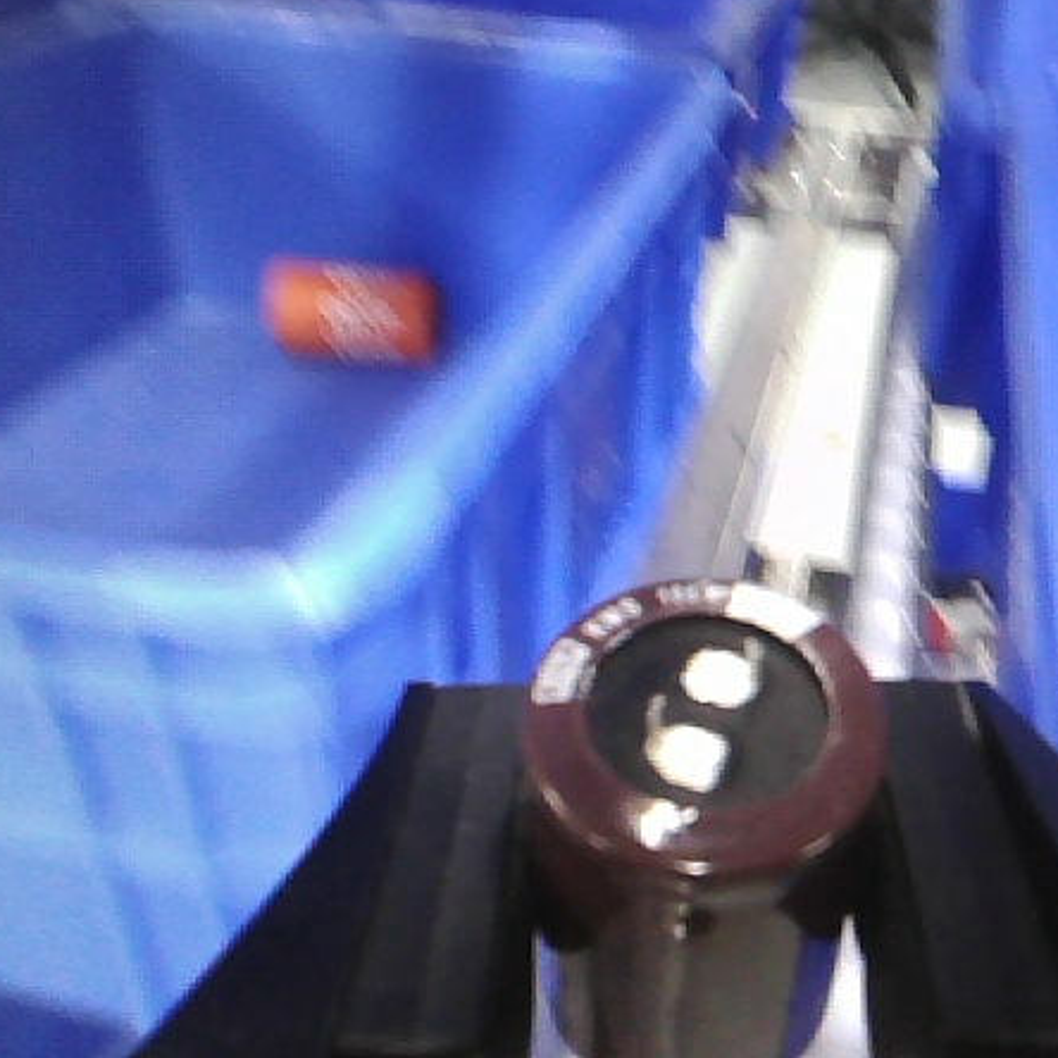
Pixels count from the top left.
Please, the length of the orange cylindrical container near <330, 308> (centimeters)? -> 9 centimeters
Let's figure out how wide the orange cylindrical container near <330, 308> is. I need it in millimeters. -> 50 millimeters
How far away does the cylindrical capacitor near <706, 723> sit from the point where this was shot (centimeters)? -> 10 centimeters
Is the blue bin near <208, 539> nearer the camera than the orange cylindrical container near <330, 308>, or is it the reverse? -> the blue bin
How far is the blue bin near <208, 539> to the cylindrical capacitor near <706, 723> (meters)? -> 0.46 meters
